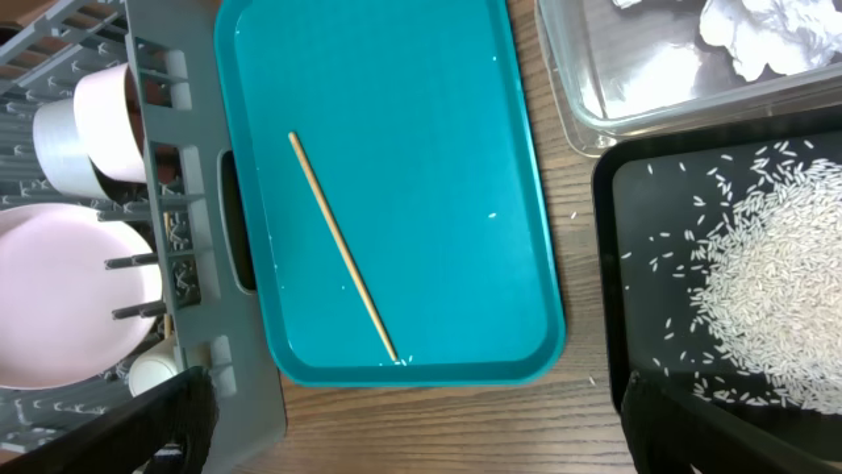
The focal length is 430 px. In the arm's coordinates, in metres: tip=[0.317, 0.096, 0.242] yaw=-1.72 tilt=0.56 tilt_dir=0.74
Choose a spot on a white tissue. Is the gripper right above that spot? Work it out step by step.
White tissue: at (782, 33)
Going straight down, the gripper lands at: (564, 257)
Offset right in the image ≈ 0.116 m
Offset up in the image ≈ 0.137 m
Image right, in the arm's axes = (cos(yaw), sin(yaw)) = (cos(-1.72), sin(-1.72)) = (-0.149, -0.989)
Image up, in the arm's axes = (-sin(yaw), cos(yaw)) = (0.989, -0.149)
Move = offset right * image right + offset up * image up = 0.116 * (-0.149, -0.989) + 0.137 * (0.989, -0.149) = (0.118, -0.135) m
New position = tip + move = (0.317, 0.096) + (0.118, -0.135) = (0.435, -0.039) m
Distance to move = sqrt(0.118^2 + (-0.135)^2) = 0.179 m
Lined up (within 0.02 m)? 0.179 >= 0.02, so no
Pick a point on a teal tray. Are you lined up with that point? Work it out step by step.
Teal tray: at (384, 77)
Going straight down, the gripper lands at: (564, 257)
Offset right in the image ≈ -0.154 m
Offset up in the image ≈ 0.147 m
Image right, in the arm's axes = (cos(yaw), sin(yaw)) = (cos(-1.72), sin(-1.72)) = (-0.149, -0.989)
Image up, in the arm's axes = (-sin(yaw), cos(yaw)) = (0.989, -0.149)
Move = offset right * image right + offset up * image up = -0.154 * (-0.149, -0.989) + 0.147 * (0.989, -0.149) = (0.168, 0.130) m
New position = tip + move = (0.317, 0.096) + (0.168, 0.130) = (0.485, 0.226) m
Distance to move = sqrt(0.168^2 + 0.130^2) = 0.212 m
Lined up (within 0.02 m)? 0.212 >= 0.02, so no
